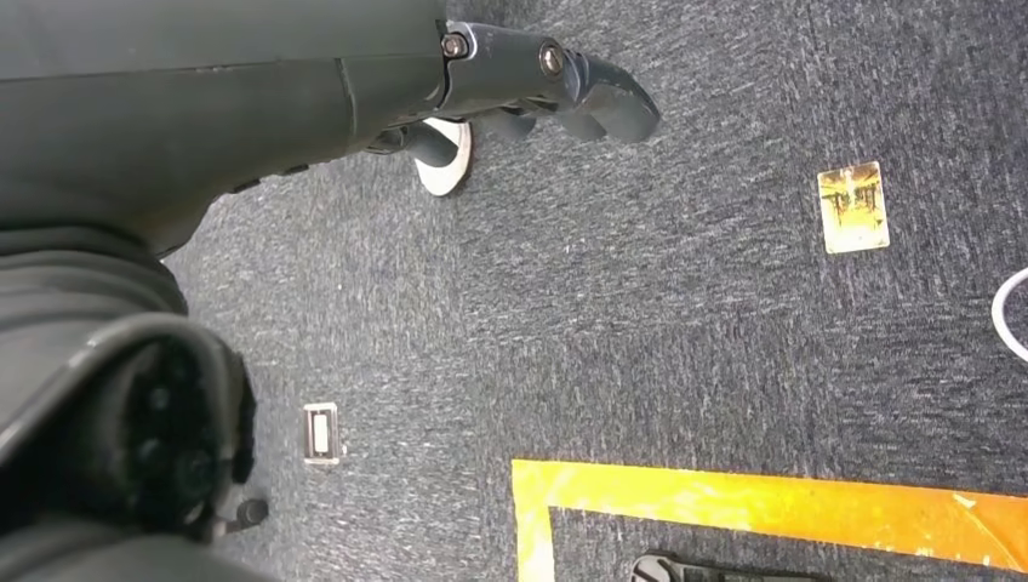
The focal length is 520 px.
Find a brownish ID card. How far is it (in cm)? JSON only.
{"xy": [855, 221], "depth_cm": 52.4}
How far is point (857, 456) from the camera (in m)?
0.512
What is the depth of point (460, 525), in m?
0.833
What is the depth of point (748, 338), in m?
0.582
